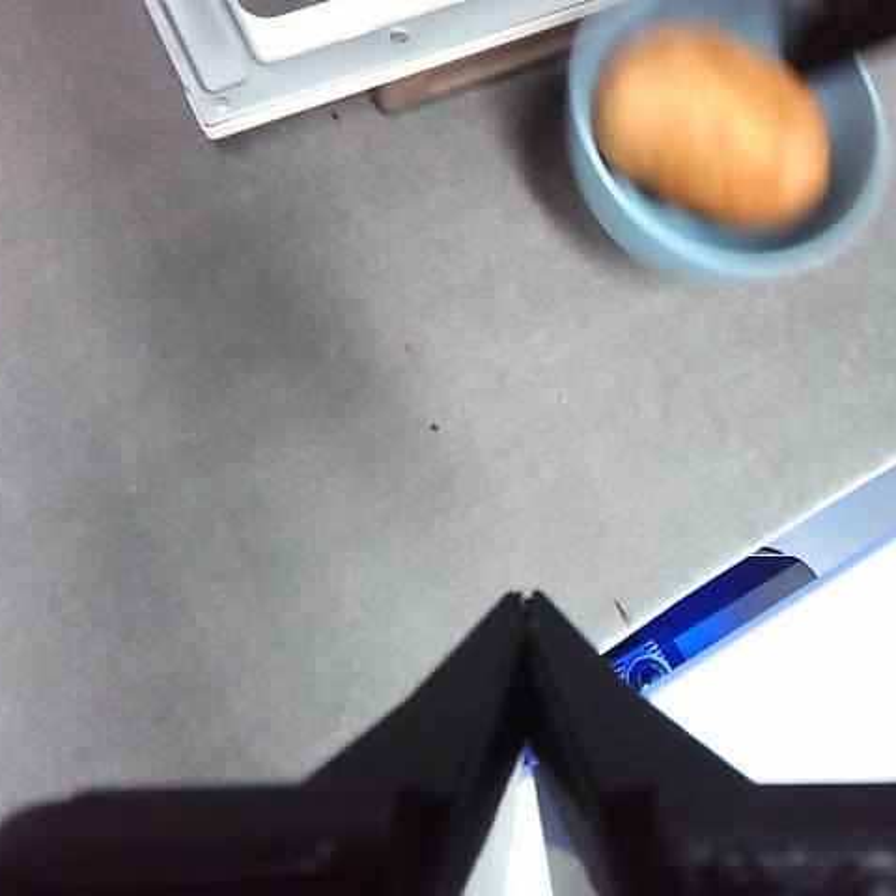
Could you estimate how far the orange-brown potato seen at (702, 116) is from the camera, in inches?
about 12.3 in
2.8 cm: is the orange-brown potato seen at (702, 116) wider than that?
yes
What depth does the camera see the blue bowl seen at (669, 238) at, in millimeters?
about 327 mm
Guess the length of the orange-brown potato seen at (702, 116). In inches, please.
about 3.8 in
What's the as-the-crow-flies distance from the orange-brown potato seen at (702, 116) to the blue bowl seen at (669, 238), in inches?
about 1.7 in
